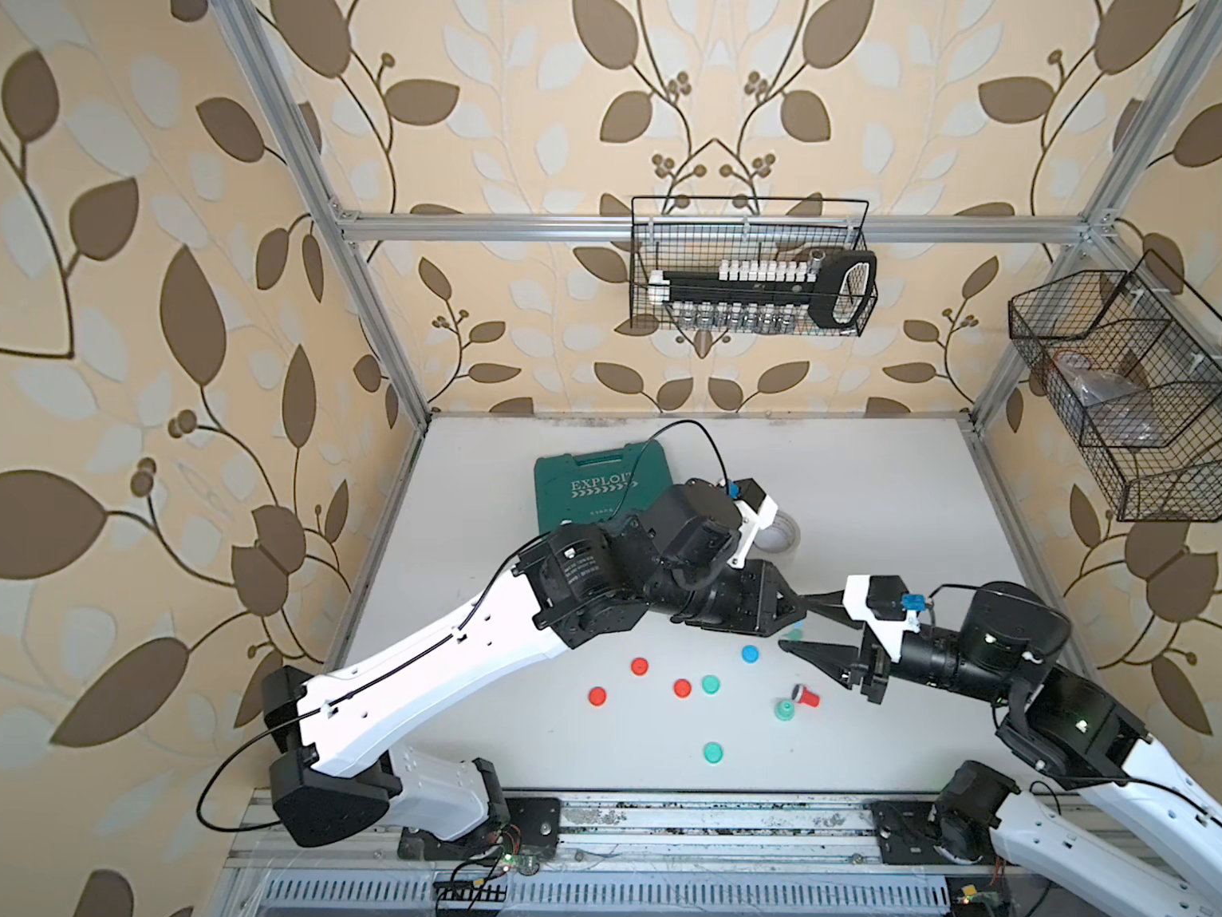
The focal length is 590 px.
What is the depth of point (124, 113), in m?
0.602
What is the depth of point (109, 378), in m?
0.581
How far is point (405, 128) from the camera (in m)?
0.839
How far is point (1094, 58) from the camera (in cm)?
76.8
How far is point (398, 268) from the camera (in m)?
1.007
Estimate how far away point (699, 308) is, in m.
0.872
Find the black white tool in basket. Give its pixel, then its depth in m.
(838, 290), 0.853 m
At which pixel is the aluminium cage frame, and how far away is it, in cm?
(1084, 230), 91.9 cm
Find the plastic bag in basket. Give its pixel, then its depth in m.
(1120, 412), 0.715 m
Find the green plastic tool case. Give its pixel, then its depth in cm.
(582, 482), 106.1 cm
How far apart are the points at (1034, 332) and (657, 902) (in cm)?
88.9
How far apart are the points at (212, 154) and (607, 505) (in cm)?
70.6
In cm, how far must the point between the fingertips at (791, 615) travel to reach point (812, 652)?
4.3
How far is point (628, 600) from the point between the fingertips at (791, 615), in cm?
23.4
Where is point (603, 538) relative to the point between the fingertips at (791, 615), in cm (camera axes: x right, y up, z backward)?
-18.1, 9.4, 12.8
